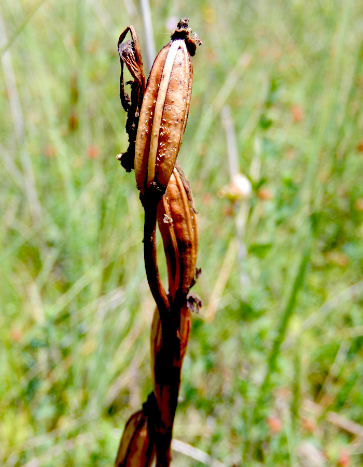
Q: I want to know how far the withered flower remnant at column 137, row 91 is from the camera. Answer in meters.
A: 0.079
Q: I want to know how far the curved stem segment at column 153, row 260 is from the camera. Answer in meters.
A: 0.083
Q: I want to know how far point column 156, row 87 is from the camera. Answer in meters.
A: 0.078
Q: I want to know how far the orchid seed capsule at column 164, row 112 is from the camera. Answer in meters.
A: 0.077
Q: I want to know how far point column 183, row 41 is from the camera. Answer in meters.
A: 0.080
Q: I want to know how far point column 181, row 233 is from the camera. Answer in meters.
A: 0.086
